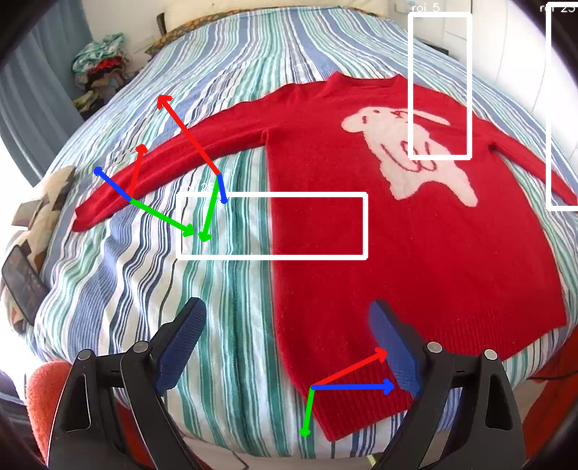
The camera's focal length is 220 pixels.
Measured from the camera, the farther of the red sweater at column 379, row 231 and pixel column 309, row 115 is pixel column 309, row 115.
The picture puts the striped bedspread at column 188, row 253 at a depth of 188 millimeters.
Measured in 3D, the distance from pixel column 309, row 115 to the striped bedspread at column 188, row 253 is 231 millimeters.
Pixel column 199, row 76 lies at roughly 515 millimeters from the camera.
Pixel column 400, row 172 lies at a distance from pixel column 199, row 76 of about 659 millimeters.
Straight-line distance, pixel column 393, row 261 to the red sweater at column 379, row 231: 27 millimeters.
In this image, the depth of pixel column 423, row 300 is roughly 136 millimeters.
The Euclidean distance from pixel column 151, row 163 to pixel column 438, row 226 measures 344 millimeters.
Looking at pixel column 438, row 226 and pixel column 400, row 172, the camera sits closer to pixel column 438, row 226.
